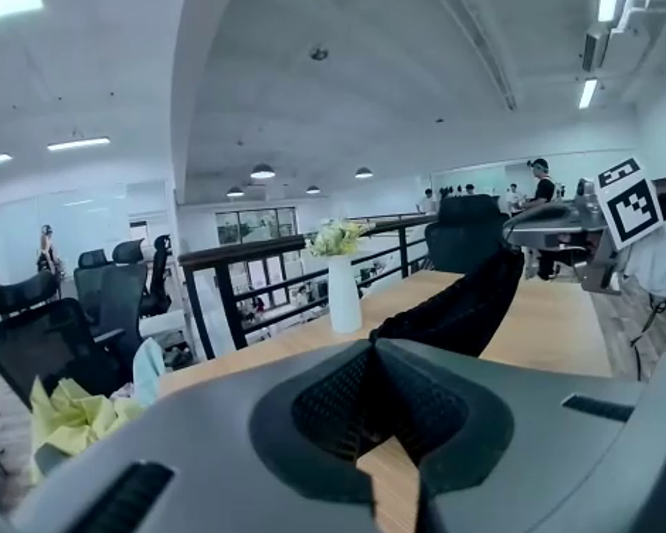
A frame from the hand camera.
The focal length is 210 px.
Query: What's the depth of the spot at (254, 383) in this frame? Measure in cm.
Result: 7.5 cm
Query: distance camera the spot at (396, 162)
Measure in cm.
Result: 532.0 cm
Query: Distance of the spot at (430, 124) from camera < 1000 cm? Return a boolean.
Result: True
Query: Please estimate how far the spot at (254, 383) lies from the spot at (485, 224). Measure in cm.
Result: 132.2 cm
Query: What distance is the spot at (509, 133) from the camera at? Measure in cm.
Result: 357.7 cm
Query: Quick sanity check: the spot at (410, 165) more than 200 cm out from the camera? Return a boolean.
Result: True
